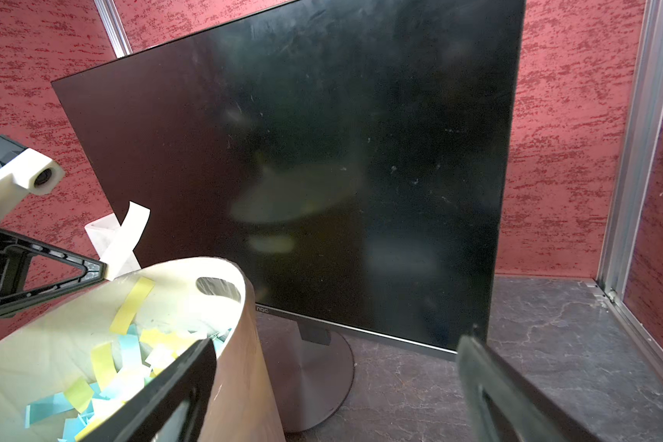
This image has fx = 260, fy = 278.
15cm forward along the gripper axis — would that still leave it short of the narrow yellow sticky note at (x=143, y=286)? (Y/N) Y
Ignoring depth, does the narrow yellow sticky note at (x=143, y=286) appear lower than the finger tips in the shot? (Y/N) N
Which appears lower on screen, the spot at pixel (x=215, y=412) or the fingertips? the spot at pixel (x=215, y=412)
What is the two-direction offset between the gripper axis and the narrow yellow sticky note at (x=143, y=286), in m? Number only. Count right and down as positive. -0.259, 0.159
